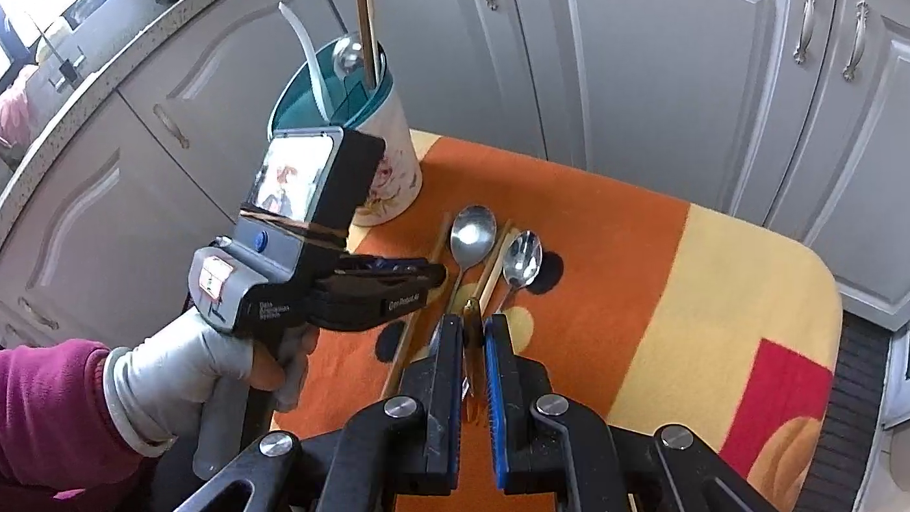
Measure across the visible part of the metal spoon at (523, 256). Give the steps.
Actual size ≈ 5.4 cm
Edges: (513, 299), (530, 230)
Size in the image = sqrt((530 - 513)^2 + (299 - 230)^2) = 71 px
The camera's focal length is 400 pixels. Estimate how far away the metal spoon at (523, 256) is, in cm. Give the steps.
Depth = focal length * actual size / size in the image = 400 * 5.4 / 71 = 30.4 cm
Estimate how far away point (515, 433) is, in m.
0.074
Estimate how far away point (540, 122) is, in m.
0.722
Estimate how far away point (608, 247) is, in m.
0.296
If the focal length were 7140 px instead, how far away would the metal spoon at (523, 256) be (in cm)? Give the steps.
Depth = focal length * actual size / size in the image = 7140 * 5.4 / 71 = 543.0 cm
